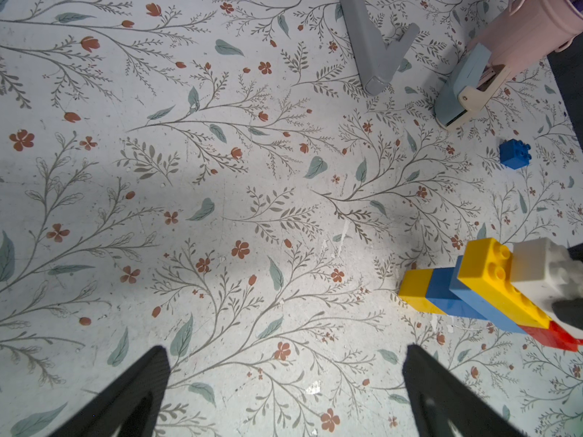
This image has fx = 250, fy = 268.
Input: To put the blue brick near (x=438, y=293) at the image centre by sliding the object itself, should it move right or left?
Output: Left.
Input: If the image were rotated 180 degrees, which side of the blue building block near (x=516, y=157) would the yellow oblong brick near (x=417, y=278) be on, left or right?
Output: Right.
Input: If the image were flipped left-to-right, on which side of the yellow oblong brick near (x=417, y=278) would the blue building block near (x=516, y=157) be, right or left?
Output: Left.
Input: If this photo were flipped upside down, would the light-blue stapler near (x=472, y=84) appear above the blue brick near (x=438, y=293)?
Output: No.
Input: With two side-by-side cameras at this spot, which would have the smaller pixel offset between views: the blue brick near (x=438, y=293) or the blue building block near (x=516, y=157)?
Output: The blue building block.
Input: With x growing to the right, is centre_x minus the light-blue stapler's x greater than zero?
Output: No.
